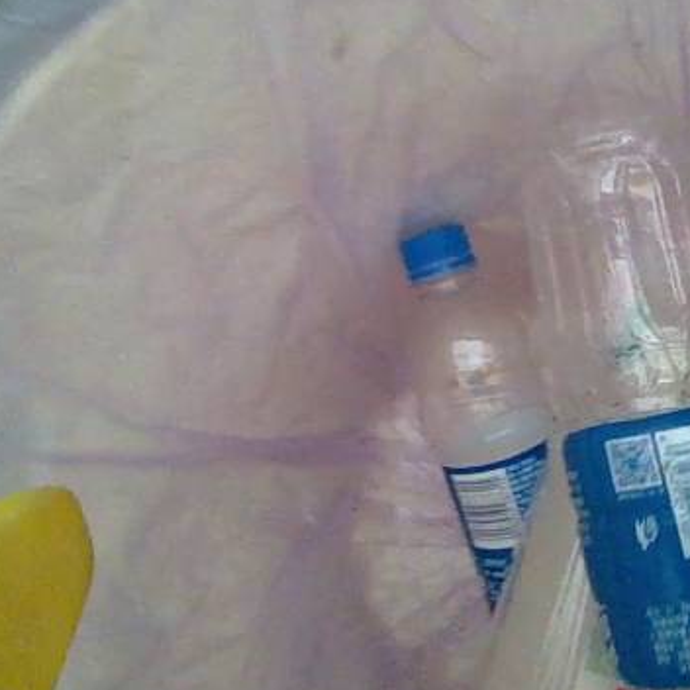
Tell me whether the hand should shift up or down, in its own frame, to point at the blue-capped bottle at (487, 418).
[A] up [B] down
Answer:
B
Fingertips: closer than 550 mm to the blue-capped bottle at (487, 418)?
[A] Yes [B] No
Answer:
A
